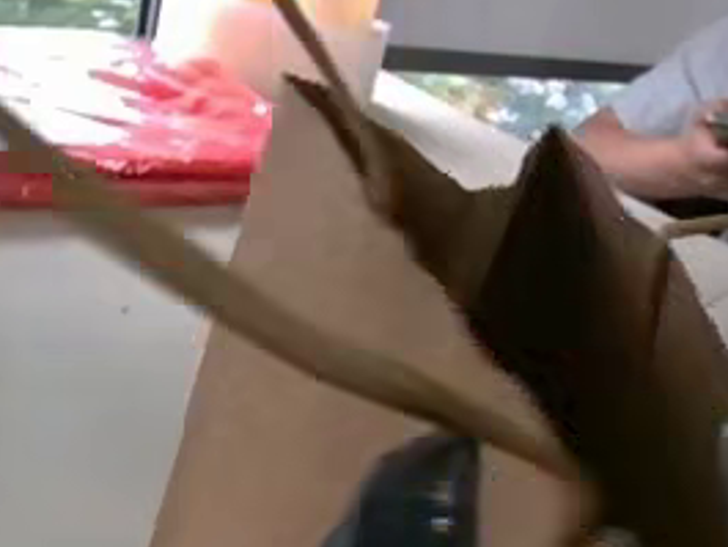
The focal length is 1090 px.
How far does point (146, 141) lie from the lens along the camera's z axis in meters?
0.545

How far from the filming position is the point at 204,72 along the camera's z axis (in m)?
0.679

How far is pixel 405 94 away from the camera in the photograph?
0.829 metres

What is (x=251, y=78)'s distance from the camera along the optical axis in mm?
720

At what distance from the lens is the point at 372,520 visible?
0.077 metres
